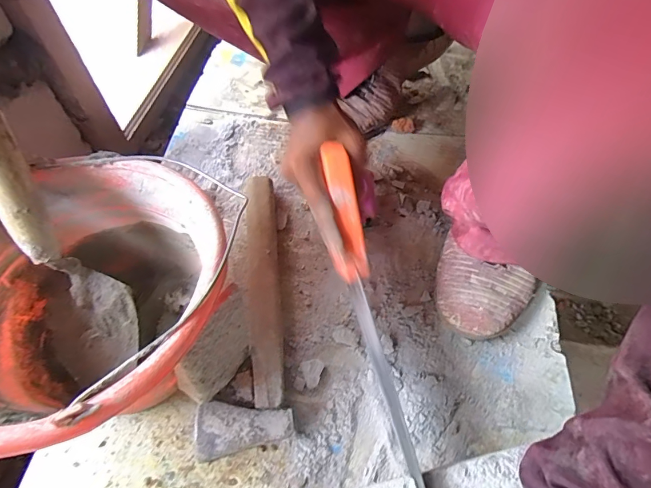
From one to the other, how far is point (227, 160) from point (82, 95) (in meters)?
0.208

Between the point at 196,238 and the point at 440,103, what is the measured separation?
467mm

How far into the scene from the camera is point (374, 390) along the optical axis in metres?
0.407

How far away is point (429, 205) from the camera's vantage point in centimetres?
53.1

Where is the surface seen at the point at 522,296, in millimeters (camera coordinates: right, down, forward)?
(213, 57, 435)

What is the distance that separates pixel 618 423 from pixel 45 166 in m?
0.464

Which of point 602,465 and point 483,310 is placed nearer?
point 602,465

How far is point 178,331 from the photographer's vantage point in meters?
0.274

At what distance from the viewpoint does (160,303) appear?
43.7 cm

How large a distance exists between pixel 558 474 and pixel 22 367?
449mm

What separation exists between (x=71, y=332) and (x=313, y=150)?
0.295 m

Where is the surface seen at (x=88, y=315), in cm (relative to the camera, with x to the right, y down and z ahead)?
(-23.2, 7.0, 38.7)

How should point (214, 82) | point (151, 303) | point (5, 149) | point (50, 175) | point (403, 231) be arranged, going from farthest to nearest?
point (214, 82) > point (403, 231) > point (151, 303) > point (50, 175) > point (5, 149)

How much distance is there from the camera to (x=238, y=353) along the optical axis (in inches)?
15.54

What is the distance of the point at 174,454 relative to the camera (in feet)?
1.238

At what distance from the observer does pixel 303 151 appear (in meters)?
0.362

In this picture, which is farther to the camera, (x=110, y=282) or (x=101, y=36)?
(x=101, y=36)

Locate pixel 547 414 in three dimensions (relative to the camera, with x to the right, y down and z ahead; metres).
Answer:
(0.220, 0.168, 0.399)

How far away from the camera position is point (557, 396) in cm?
40.8

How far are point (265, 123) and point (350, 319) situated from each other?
33.9cm

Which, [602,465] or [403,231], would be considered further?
[403,231]

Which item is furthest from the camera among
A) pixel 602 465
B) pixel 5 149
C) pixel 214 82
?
pixel 214 82

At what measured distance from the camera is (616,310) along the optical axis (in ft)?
4.126
